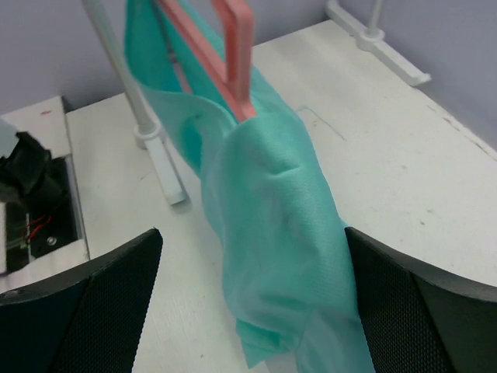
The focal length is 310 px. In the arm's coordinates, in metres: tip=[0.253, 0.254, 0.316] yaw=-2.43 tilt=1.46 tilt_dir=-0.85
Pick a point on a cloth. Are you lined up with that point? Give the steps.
Cloth: at (289, 285)
Where the gripper would land if it went straight down: (272, 332)
Gap right in the picture ≈ 0.016 m
Gap up in the picture ≈ -0.024 m (measured parallel to the ground, though from here the point appears above the landing spot)
Picture right, in the arm's axes = (cos(yaw), sin(yaw)) = (cos(-2.43), sin(-2.43)) = (-0.757, -0.653)
Picture up, in the arm's axes = (-sin(yaw), cos(yaw)) = (0.653, -0.757)
Move = gap right * picture right + gap up * picture up = 0.016 * (-0.757, -0.653) + (-0.024) * (0.653, -0.757) = (-0.028, 0.008) m
Target = tip + move = (0.253, 0.254) + (-0.028, 0.008) = (0.225, 0.262) m
Length of the move = sqrt((-0.028)^2 + 0.008^2) = 0.029 m
Lined up (within 0.02 m)? 0.029 >= 0.02, so no
